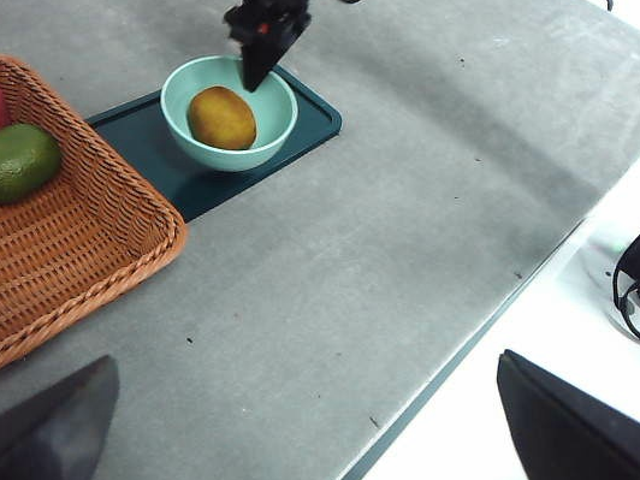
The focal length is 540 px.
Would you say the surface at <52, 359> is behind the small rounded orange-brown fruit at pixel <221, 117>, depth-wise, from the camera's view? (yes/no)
No
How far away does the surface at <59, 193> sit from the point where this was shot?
19.2in
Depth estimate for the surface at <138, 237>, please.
17.8in
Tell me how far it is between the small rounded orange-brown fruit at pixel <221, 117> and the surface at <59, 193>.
6.4in
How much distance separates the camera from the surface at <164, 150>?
21.9in
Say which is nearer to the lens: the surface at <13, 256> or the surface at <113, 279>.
The surface at <113, 279>
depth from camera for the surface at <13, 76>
19.8in
